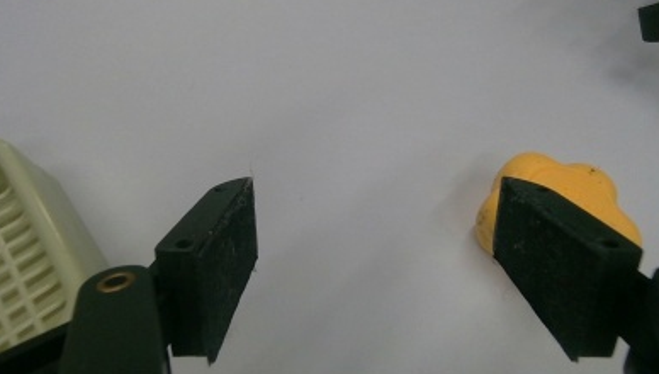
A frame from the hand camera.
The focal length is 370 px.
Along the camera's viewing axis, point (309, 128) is 0.222 m out.
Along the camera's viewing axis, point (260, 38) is 0.266 m out.
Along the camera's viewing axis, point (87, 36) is 0.265 m out.
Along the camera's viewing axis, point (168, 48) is 0.259 m out.
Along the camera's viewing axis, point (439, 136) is 0.219 m out.
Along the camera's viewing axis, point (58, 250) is 0.145 m out.
